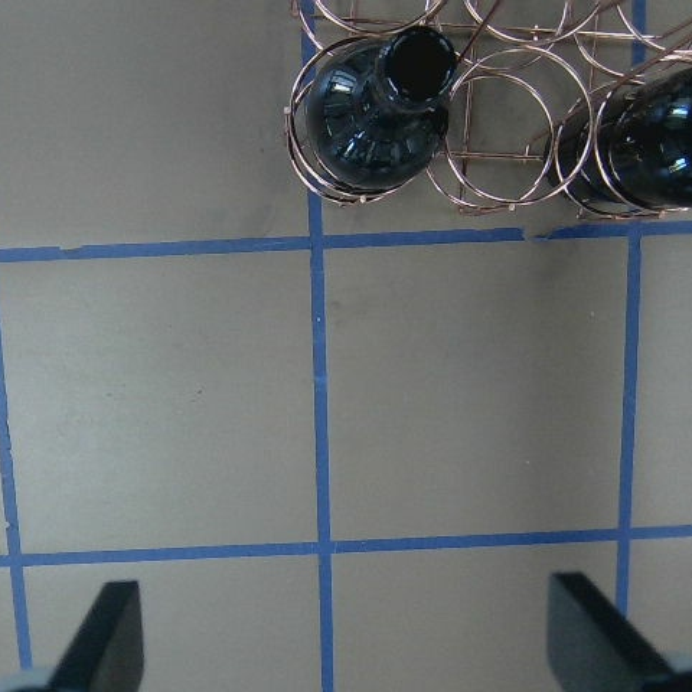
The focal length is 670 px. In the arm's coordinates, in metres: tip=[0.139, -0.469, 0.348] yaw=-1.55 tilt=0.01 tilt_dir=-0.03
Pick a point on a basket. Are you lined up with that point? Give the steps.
Basket: at (496, 131)
Spot straight below the gripper: (307, 383)
Offset right in the image: about 0.140 m
Offset up in the image: about 0.183 m
Image right, in the arm's axes = (cos(yaw), sin(yaw)) = (cos(-1.55), sin(-1.55)) = (0.021, -1.000)
Image up, in the arm's axes = (-sin(yaw), cos(yaw)) = (1.000, 0.021)
Move = offset right * image right + offset up * image up = 0.140 * (0.021, -1.000) + 0.183 * (1.000, 0.021) = (0.186, -0.136) m
Goal = tip + move = (0.139, -0.469) + (0.186, -0.136) = (0.325, -0.605) m
Distance to move = sqrt(0.186^2 + (-0.136)^2) = 0.230 m
Lined up (within 0.02 m)? 0.230 >= 0.02, so no
